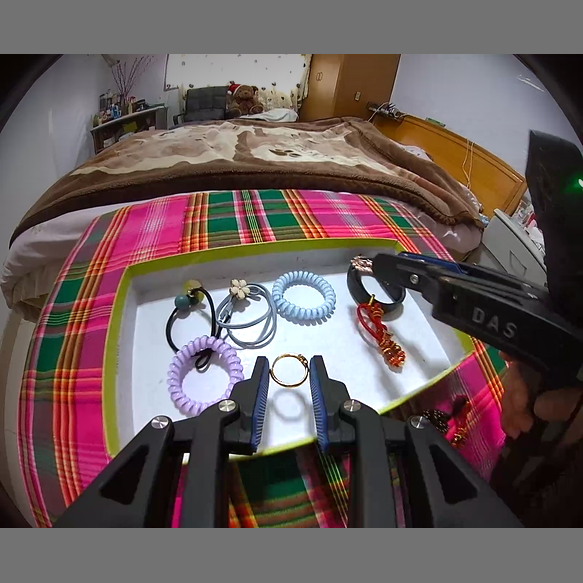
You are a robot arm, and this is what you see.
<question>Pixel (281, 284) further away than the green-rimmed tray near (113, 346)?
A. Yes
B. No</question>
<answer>A. Yes</answer>
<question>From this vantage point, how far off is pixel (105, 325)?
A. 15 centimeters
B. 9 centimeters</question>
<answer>A. 15 centimeters</answer>
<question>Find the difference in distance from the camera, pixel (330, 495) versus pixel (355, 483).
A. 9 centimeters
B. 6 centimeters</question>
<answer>B. 6 centimeters</answer>
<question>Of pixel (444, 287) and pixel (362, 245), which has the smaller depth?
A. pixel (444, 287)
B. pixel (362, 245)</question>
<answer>A. pixel (444, 287)</answer>
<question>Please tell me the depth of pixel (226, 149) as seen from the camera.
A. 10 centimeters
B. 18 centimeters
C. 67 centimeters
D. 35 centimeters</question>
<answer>C. 67 centimeters</answer>
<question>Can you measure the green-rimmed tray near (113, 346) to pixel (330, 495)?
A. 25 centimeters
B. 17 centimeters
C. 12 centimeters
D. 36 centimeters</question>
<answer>B. 17 centimeters</answer>
